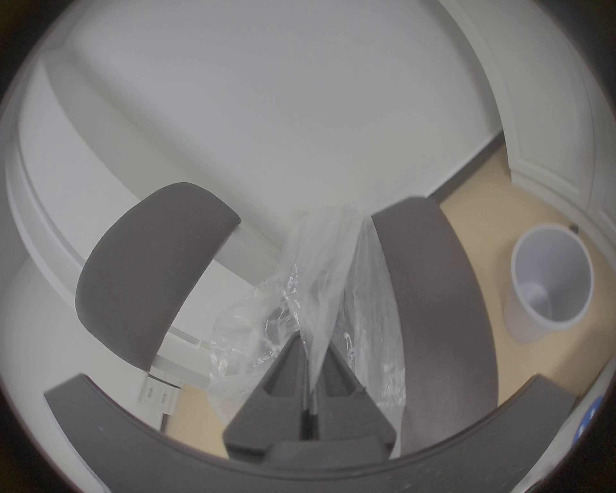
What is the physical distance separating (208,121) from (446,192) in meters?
1.047

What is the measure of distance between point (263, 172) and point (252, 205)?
0.135m

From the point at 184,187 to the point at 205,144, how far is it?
28.3 cm

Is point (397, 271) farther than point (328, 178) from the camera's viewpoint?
No

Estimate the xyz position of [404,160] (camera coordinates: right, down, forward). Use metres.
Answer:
(0.385, -0.346, 0.558)

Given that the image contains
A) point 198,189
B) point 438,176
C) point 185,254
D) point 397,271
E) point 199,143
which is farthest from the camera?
point 438,176

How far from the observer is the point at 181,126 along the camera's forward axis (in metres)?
0.419

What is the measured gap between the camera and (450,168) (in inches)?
22.43

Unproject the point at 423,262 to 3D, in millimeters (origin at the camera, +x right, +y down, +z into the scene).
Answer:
(141, 18, 175)

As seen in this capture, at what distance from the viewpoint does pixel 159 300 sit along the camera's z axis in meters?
0.215

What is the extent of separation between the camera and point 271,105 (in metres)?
0.432

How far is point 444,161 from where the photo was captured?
55.5 cm

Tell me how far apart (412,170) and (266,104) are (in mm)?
606

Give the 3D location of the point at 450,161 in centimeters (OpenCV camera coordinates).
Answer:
(64.8, -39.0, 55.2)

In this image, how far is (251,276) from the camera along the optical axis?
0.462m

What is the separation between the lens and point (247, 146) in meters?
0.501

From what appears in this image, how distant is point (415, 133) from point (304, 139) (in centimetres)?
43.6

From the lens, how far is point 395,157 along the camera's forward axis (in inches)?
21.75

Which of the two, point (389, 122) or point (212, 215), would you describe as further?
point (389, 122)

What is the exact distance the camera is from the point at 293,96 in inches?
16.56

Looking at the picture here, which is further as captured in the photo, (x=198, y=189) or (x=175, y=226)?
(x=198, y=189)

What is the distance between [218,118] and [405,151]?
2.291ft

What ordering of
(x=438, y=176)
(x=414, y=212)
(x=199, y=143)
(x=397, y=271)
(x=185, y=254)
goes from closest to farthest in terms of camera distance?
(x=397, y=271)
(x=414, y=212)
(x=185, y=254)
(x=199, y=143)
(x=438, y=176)
